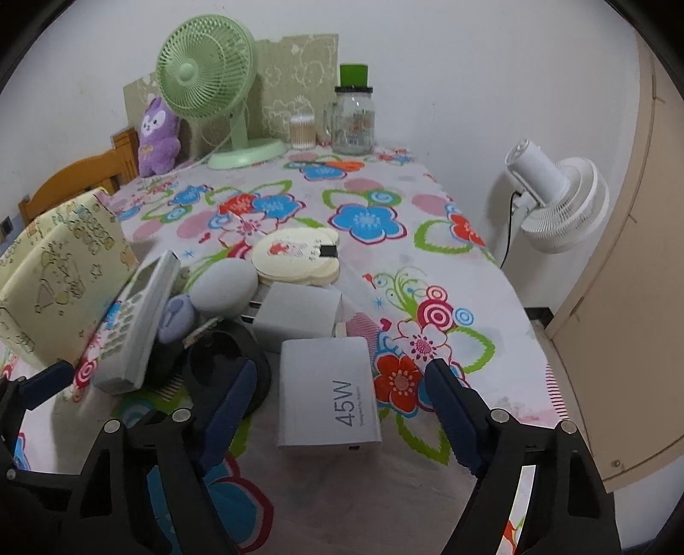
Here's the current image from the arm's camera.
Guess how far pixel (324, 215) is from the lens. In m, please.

0.274m.

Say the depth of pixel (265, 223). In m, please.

0.264m.

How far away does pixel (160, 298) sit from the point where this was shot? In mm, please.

161mm.

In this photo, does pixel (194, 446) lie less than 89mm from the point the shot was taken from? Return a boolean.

True

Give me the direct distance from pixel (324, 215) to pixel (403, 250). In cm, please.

9.6cm.

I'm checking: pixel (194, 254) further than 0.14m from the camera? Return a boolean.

True

